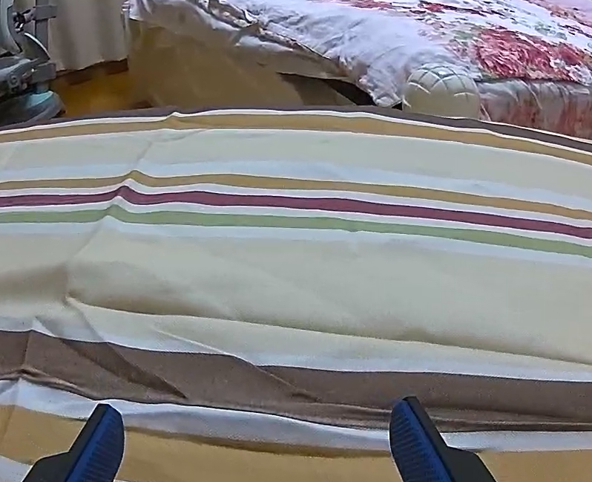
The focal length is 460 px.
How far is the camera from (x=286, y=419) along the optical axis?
15.8 cm

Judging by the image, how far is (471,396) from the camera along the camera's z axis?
0.552ft

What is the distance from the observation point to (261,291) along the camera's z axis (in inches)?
8.24

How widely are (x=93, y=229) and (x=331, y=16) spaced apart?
0.549m

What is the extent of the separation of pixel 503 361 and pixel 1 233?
11.34 inches

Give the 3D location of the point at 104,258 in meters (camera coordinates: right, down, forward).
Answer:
(-0.098, 0.008, 0.220)

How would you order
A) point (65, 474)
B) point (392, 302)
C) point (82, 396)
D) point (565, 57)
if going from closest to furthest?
point (65, 474)
point (82, 396)
point (392, 302)
point (565, 57)

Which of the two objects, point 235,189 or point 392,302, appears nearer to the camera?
point 392,302

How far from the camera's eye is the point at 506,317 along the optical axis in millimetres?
201

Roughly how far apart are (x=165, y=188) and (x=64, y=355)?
0.435ft

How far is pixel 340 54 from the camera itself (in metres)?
0.587

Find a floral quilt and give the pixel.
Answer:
(435, 19)

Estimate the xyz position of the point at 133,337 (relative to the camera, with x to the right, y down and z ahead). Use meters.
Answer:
(-0.070, 0.041, 0.185)

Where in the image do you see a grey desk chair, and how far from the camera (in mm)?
(5, 49), 1572 mm

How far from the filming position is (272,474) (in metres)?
0.141

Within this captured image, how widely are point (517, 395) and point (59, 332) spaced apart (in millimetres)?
204

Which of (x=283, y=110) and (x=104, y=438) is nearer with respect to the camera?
(x=104, y=438)

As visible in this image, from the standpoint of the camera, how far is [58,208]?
0.263 metres

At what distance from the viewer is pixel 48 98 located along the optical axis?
6.100 ft
